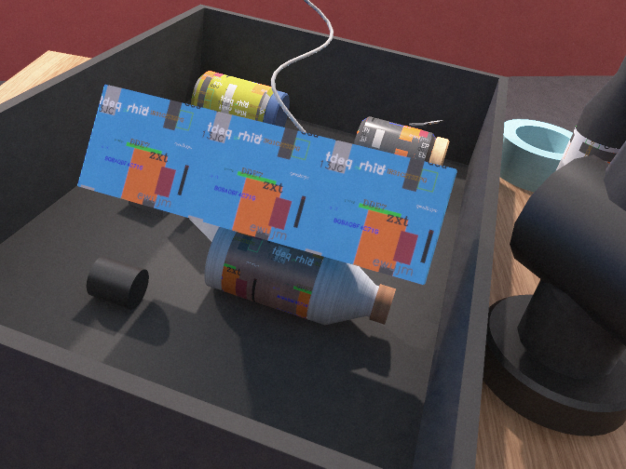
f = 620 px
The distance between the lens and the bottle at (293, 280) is 48 cm.
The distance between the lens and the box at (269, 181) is 33 cm.
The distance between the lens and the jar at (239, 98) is 73 cm.
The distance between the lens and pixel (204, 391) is 44 cm.
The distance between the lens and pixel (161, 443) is 29 cm.
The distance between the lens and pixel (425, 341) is 52 cm.
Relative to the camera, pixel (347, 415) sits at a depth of 44 cm.
